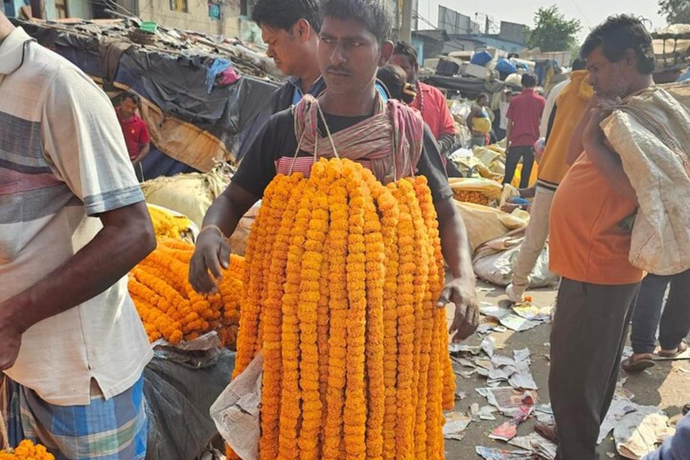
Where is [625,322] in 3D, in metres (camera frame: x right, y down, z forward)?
(1.27, 0.42, 2.44)

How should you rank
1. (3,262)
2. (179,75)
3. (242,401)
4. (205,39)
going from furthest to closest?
(205,39) → (179,75) → (242,401) → (3,262)

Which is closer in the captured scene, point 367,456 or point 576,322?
point 367,456

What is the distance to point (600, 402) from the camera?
8.22ft

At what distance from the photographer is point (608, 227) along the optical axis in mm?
2307

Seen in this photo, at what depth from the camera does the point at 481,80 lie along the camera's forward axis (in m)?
19.2

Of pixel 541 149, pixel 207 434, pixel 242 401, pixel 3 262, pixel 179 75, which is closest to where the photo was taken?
pixel 3 262

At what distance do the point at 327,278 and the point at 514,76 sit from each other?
1907 centimetres

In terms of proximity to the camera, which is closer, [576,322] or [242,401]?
[242,401]

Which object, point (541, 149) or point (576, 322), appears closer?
point (576, 322)

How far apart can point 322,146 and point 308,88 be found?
1286mm

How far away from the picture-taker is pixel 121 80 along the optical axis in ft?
26.5

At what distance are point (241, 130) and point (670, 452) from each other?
749 cm

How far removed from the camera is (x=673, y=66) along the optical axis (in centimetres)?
621

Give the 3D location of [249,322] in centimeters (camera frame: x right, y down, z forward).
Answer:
(-28, 28, 161)

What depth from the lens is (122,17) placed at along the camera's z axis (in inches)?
531

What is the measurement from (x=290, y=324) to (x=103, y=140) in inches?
25.8

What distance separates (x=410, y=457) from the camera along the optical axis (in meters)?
1.51

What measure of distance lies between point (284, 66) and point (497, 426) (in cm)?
239

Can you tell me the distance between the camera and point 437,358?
5.19ft

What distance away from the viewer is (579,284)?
2.37 meters

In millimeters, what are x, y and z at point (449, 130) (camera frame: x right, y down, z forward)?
(1053, -995, 5410)

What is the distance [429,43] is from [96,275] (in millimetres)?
41252
